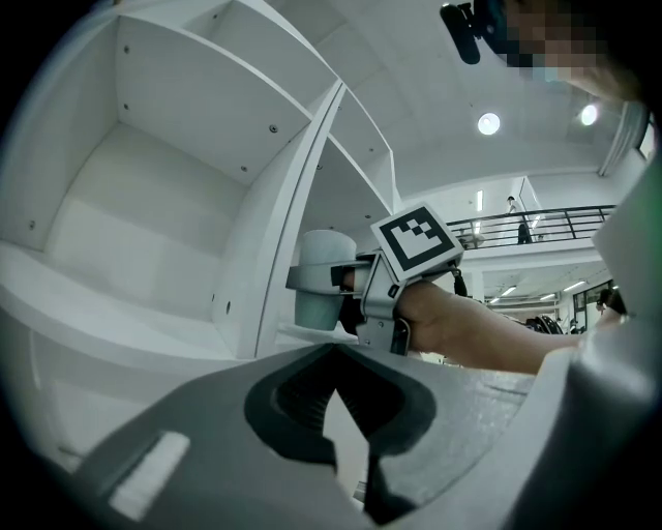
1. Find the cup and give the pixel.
x=319, y=313
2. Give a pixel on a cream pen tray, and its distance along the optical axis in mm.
not in the image
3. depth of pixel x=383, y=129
~2794 mm
